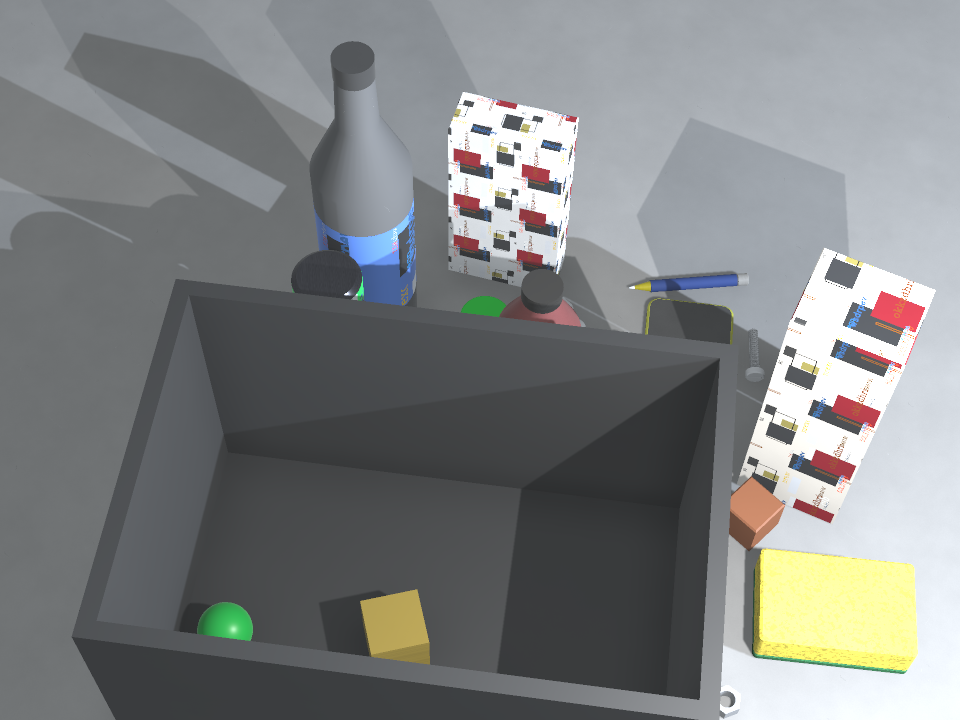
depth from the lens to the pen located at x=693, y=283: 51.9 inches
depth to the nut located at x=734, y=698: 44.3 inches
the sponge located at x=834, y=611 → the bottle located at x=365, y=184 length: 18.0 inches
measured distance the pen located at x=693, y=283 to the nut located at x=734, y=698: 14.3 inches
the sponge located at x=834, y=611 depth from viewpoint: 44.6 inches
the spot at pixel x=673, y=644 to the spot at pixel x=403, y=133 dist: 21.4 inches
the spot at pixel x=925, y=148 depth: 55.7 inches
